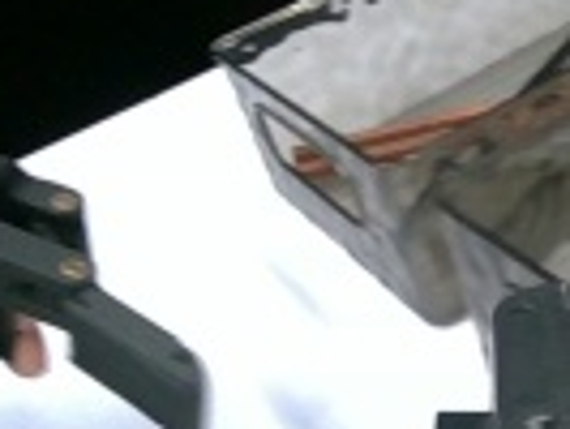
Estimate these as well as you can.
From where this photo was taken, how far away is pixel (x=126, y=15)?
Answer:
34.2 inches.
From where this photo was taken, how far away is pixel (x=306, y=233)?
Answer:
16.9 inches.
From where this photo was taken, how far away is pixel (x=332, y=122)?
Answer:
18.6 inches.
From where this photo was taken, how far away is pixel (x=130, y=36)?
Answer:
34.4 inches.
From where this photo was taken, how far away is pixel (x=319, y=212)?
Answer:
16.1 inches.
